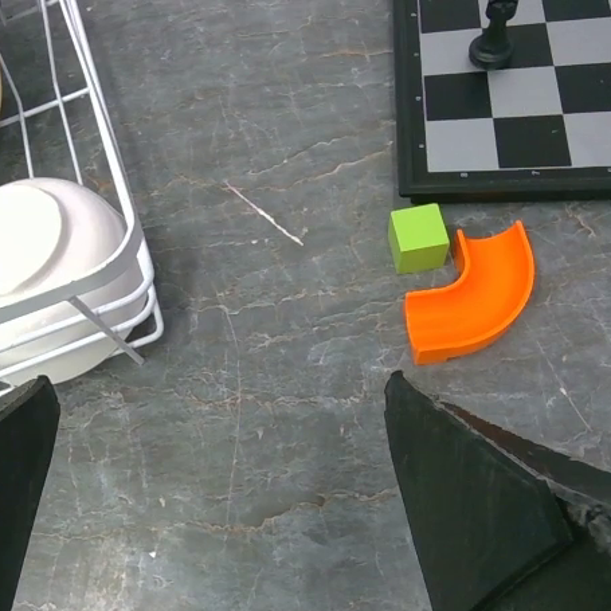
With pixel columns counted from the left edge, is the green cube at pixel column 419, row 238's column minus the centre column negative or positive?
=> Positive
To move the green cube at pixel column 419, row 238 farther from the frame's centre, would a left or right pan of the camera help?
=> Left
